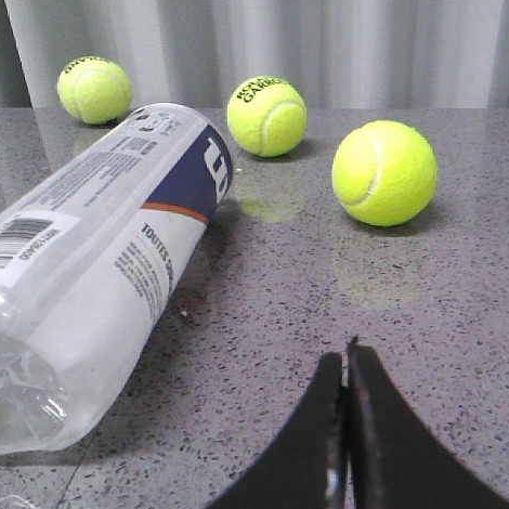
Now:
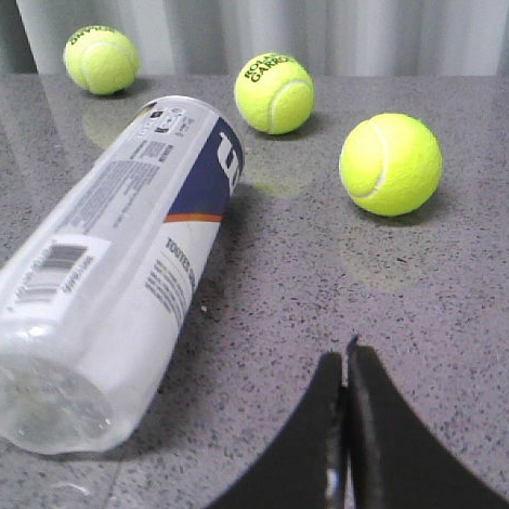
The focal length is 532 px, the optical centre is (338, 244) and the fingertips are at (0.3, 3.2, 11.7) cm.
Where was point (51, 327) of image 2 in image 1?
[2, 293]
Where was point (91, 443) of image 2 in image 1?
[43, 442]
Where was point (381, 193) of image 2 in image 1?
[375, 198]
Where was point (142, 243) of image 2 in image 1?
[115, 223]
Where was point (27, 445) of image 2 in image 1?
out of view
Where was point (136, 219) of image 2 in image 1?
[111, 200]
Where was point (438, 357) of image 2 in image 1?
[438, 358]
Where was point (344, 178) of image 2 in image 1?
[337, 187]
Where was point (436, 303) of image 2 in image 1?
[436, 306]
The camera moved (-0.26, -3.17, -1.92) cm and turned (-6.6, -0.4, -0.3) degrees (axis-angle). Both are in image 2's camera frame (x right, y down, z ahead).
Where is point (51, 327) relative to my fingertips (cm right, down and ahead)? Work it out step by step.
Match in image 1: (2, 293)
Lens distortion: small
Without the rotation = (2, 293) rotated by (6.6, 0.4, 0.3) degrees = (8, 230)
Disparity in y = 230 - 327 = -97 px
Pixels from centre = 230 - 244 = -14 px
Depth = (focal length * move down - pixels from centre * move ahead) / disparity = (532 * (-3.17) - (-14) * (-1.92)) / (-97) = (-1686.44 - 26.88) / (-97) = -1713.32 / (-97) = 17.7 cm
Right of the camera = (x - centre x) * depth / focal length = (51 - 338) * 17.7 / 532 = -9.5 cm
Down from the camera = (y - centre y) * depth / focal length = (327 - 244) * 17.7 / 532 = 2.8 cm
From the fingertips = (right, down, depth) - fingertips = (-9.5, 2.8, 17.7) - (0.3, 3.2, 11.7) = (-9.8, -0.4, 6.0) cm
Between the fingers? no
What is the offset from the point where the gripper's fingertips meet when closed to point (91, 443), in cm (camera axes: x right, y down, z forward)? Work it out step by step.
Match in image 1: (43, 442)
Lens distortion: small
Without the rotation = (43, 442) rotated by (6.6, 0.4, 0.3) degrees = (57, 373)
Disparity in y = 373 - 443 = -70 px
Pixels from centre = 373 - 244 = 129 px
Depth = (focal length * move down - pixels from centre * move ahead) / disparity = (532 * (-3.17) - 129 * (-1.92)) / (-70) = (-1686.44 - (-247.68)) / (-70) = -1438.76 / (-70) = 20.6 cm
Right of the camera = (x - centre x) * depth / focal length = (91 - 338) * 20.6 / 532 = -9.6 cm
Down from the camera = (y - centre y) * depth / focal length = (443 - 244) * 20.6 / 532 = 7.7 cm
From the fingertips = (right, down, depth) - fingertips = (-9.6, 7.7, 20.6) - (0.3, 3.2, 11.7) = (-9.9, 4.5, 8.9) cm
Between the fingers? no
